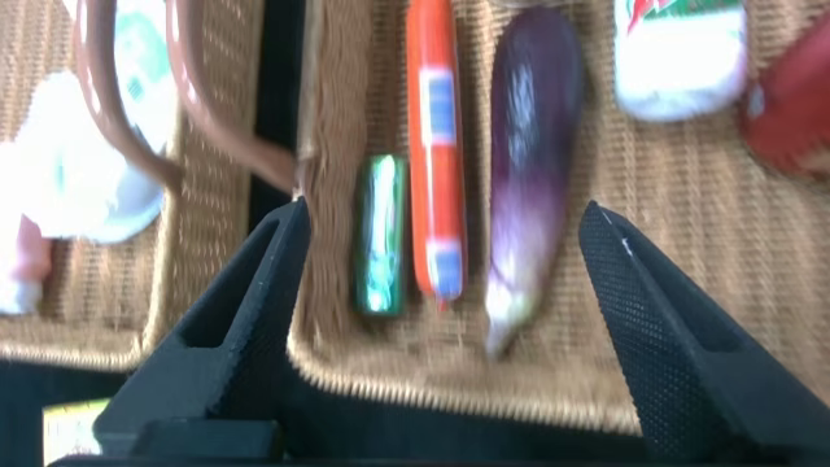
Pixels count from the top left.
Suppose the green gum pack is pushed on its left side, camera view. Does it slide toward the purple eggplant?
yes
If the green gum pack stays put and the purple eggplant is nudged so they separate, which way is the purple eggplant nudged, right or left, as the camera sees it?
right
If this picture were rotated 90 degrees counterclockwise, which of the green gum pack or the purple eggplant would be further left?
the purple eggplant
